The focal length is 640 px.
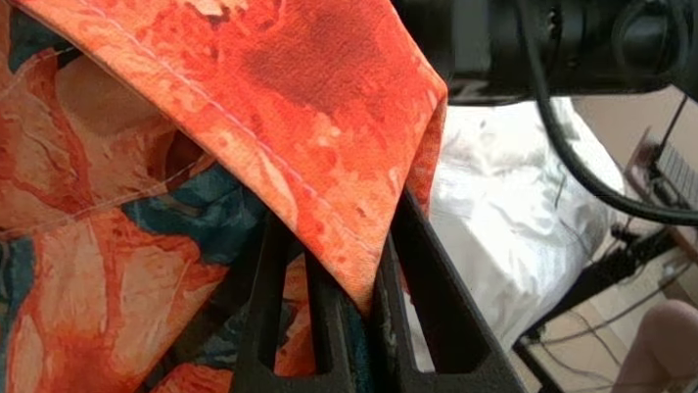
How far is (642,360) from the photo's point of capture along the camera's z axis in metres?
1.71

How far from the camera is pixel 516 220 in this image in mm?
1186

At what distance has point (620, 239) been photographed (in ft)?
4.92

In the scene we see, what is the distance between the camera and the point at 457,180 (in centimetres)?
117.1

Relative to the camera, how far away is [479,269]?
113.8cm

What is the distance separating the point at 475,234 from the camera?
1.14 metres

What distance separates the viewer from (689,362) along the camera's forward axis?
160.1 cm

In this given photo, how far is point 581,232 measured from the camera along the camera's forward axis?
1343 mm

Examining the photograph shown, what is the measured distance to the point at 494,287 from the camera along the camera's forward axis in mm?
1141
